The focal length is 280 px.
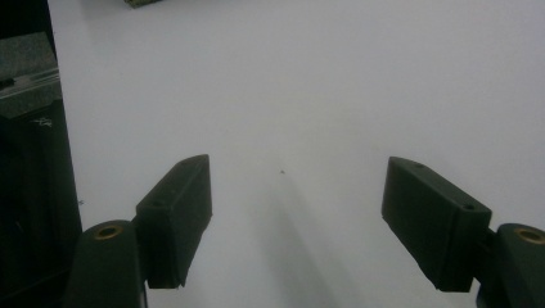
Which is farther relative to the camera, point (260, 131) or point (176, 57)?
point (176, 57)

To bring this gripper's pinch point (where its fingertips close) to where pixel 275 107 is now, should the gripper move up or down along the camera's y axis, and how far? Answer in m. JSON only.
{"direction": "up", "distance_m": 0.044}

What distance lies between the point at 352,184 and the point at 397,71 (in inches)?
4.83

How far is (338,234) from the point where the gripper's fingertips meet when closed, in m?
0.077

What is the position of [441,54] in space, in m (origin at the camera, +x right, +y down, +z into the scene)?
(0.156, -0.092, 0.255)

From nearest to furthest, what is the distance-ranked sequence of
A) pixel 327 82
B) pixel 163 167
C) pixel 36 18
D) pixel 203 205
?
pixel 203 205 < pixel 163 167 < pixel 327 82 < pixel 36 18

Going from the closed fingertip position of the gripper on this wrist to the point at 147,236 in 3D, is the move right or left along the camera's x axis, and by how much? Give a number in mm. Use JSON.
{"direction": "left", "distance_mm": 40}

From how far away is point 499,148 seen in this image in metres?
0.200

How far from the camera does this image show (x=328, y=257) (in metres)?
0.162

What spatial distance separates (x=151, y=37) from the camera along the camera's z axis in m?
0.268

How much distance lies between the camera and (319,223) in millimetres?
173

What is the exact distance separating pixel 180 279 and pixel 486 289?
0.246ft

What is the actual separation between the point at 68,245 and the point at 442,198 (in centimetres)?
25.4

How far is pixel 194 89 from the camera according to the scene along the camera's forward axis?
233 mm

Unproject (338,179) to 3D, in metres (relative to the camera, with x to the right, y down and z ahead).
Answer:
(0.045, 0.017, 0.189)

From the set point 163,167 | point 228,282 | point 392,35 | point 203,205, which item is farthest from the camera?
point 392,35

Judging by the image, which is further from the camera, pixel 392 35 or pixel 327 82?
pixel 392 35

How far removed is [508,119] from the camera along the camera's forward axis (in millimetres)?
215

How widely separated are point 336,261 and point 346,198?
41 mm

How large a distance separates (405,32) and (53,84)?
52.40 inches

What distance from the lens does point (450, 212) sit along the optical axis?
0.227 ft

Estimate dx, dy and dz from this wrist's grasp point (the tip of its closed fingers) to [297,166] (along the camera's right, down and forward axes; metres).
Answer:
(0.009, 0.002, 0.082)

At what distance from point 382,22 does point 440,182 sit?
0.255 m

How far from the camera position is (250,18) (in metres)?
0.285

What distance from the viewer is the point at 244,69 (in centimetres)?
24.5

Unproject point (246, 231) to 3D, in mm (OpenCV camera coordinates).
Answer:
(-16, 47, 170)

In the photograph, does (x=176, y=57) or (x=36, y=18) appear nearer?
(x=176, y=57)
